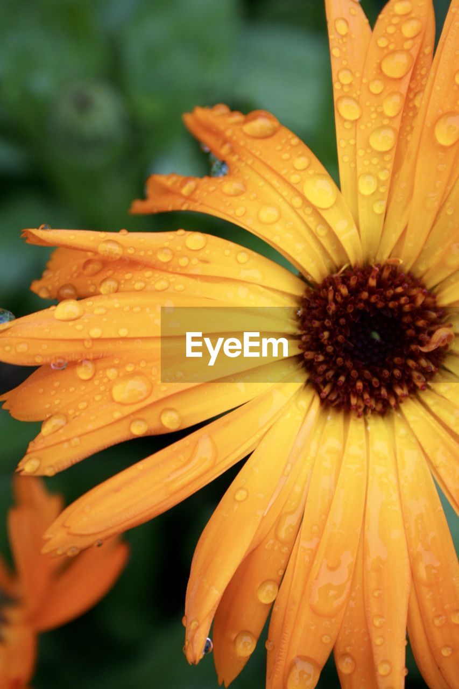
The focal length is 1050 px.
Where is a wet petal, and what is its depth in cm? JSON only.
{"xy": [240, 524], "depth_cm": 9.7}
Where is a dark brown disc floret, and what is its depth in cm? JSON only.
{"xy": [372, 337], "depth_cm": 11.7}
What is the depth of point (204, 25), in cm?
14.9
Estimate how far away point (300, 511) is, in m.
0.103
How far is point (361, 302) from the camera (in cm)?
11.2
